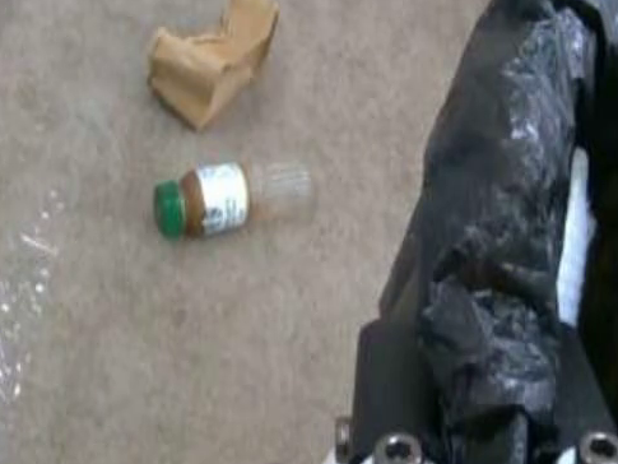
Input: Guess how far the point at <394, 88> is from the lens. Give it in millimetres. Tell me briefly.
Output: Somewhere near 935 millimeters.
Input: Guess how far the point at <223, 402> is from the lens. Give it in millimetres. Tell me briefly.
Output: Somewhere near 600 millimeters.
Input: Guess how far the point at <414, 120> is from the lens. Give it in millimetres. Tell me briefly.
Output: Somewhere near 911 millimeters.
Input: Guess how far the point at <88, 228> is from the lens. Give it in millimetres. Tell me briefly.
Output: Somewhere near 657 millimeters.
Input: Guess how far the point at <264, 301> is from the lens. Give it in millimetres. Tell me briefly.
Output: Somewhere near 674 millimeters.
Input: Guess how far the point at <17, 398> is from the lens. Give it in millimetres. Tell me briefly.
Output: Somewhere near 552 millimeters.
Input: Range to the point at <377, 131>? Give it in millimetres. Tell me briefly.
Output: About 873 millimeters from the camera.
Input: Please estimate how far the point at <414, 120> lies from the point at <223, 402>. Give it in millimetres. Answer in a sentence.
Output: They're about 461 millimeters apart.
